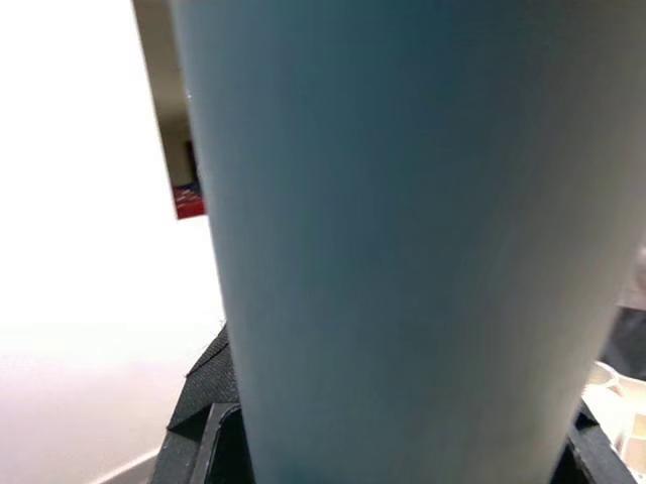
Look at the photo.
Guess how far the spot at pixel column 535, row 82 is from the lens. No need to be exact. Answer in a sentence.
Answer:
The camera is 4 centimetres from the spot at pixel column 535, row 82.
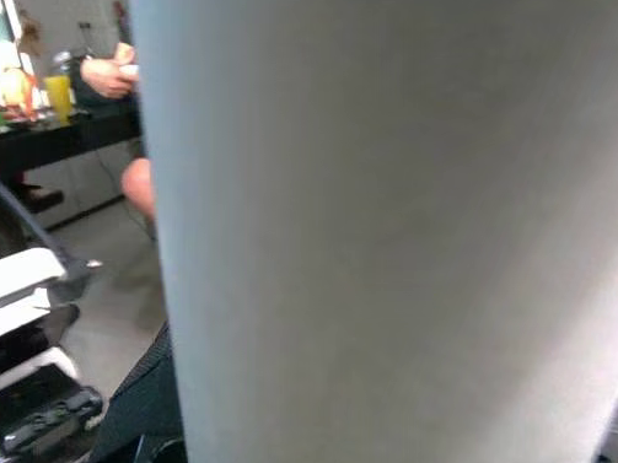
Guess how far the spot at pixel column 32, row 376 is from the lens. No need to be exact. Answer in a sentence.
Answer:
The camera is 21 centimetres from the spot at pixel column 32, row 376.
